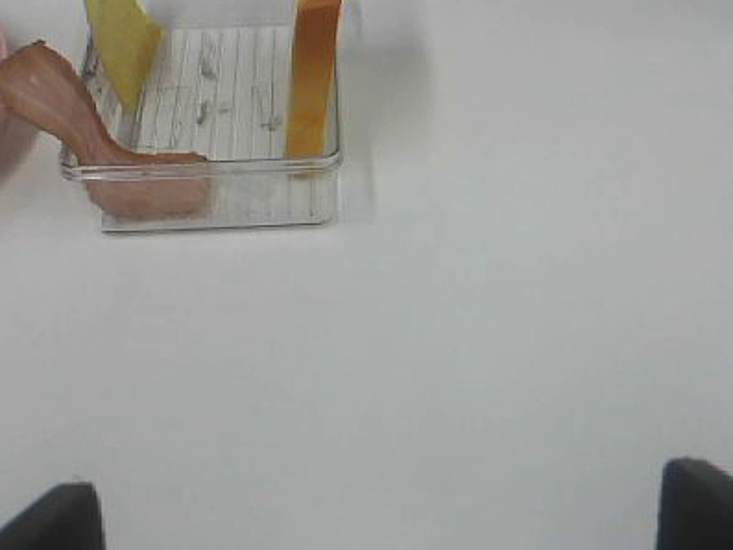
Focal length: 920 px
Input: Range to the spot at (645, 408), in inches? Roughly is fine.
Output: about 16in
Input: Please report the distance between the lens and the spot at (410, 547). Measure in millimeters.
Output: about 356mm
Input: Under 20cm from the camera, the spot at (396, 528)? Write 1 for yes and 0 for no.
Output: 0
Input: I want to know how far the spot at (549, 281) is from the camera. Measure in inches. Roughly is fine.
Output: about 17in
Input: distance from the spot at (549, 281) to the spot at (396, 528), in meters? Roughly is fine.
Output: about 0.15m
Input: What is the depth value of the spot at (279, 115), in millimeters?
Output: about 521mm
